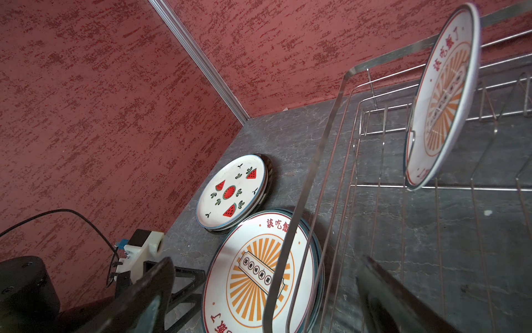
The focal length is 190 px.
If the gripper wants to steer clear of the dish rack at (447, 236), which way should it move laterally?
left
Considering only horizontal position, should the white sunburst plate at (446, 89) be moved right or left to be centred in the frame?
left
Gripper should avoid the white sunburst plate at (446, 89). Up or down in the image?
down
Tell me if the white sunburst plate at (446, 89) is up or down from the dish rack at (447, 236) in this photo.
up
